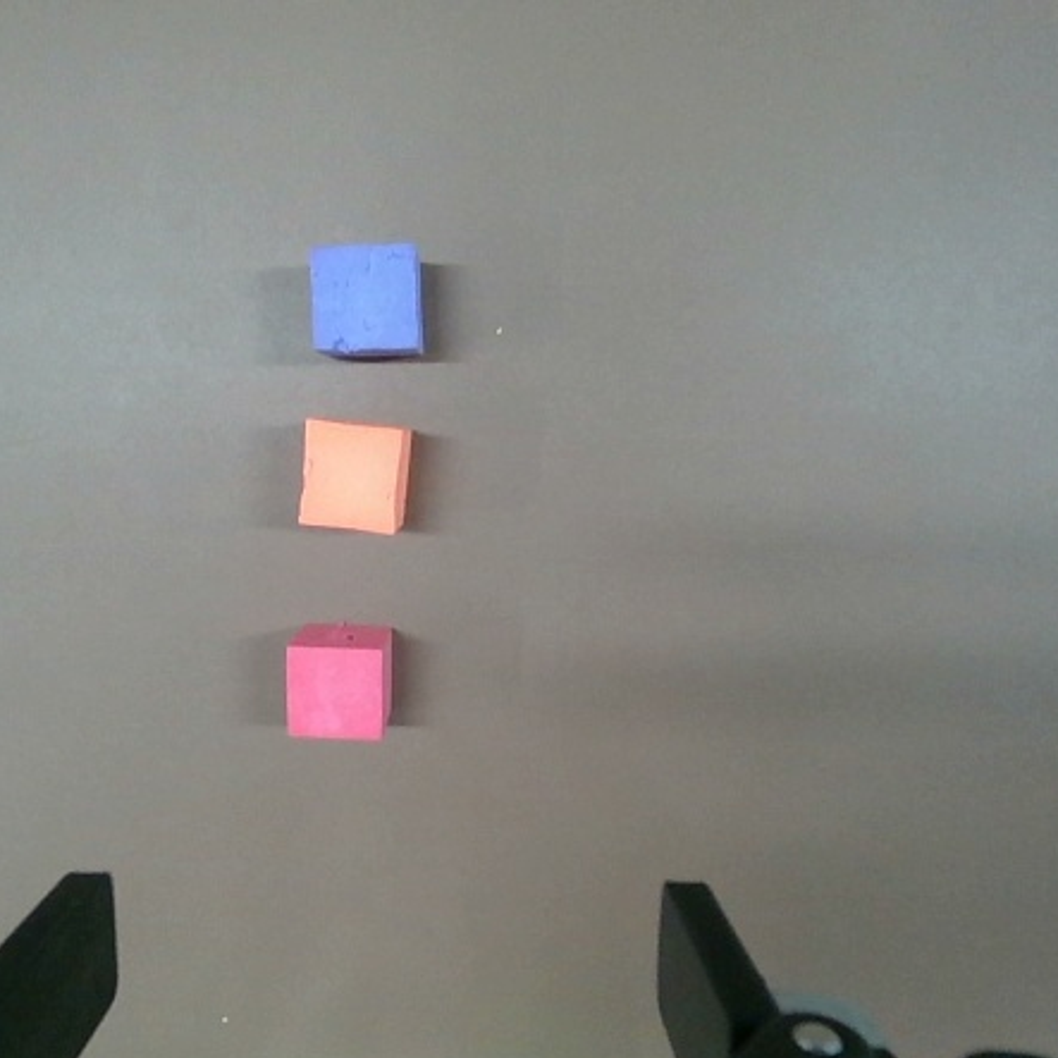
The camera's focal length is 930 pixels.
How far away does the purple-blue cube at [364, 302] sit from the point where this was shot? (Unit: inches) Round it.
21 inches.
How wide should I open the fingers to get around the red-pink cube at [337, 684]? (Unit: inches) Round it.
3 inches.
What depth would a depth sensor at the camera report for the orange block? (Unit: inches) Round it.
22 inches.
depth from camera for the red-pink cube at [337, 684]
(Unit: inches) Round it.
23 inches.
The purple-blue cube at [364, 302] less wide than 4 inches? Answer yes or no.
Yes.
